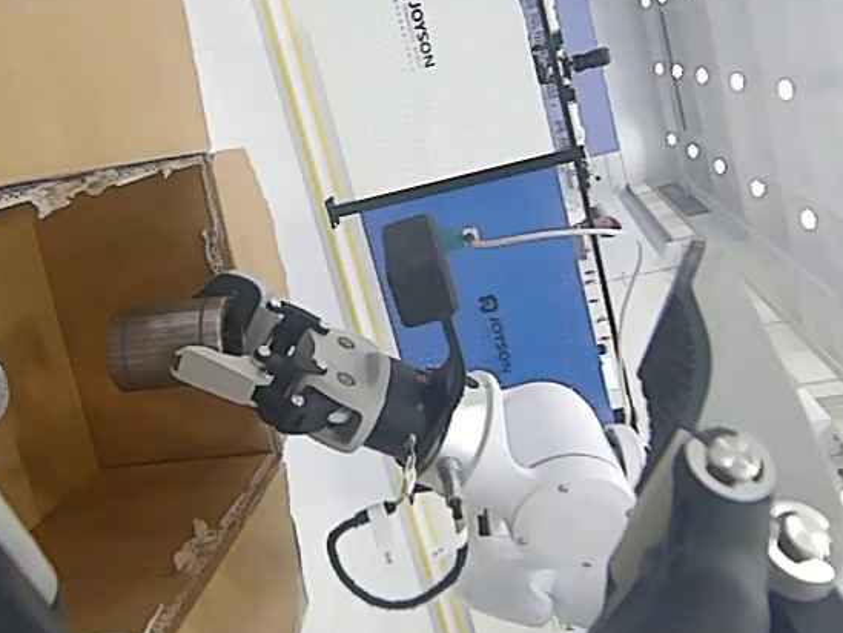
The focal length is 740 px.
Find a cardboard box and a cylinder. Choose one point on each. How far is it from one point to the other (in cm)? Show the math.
Cardboard box: at (11, 77), depth ≈ 30.8 cm
Cylinder: at (148, 337), depth ≈ 42.3 cm
Offset across the image ≈ 13.0 cm
Depth offset = 42.3 - 30.8 = 11.5 cm
Total distance = √(offset across the image² + depth offset²) = √(13.0² + 11.5²) = 17.4 cm
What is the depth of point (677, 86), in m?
7.17
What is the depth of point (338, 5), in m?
3.13
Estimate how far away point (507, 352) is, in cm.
337.1
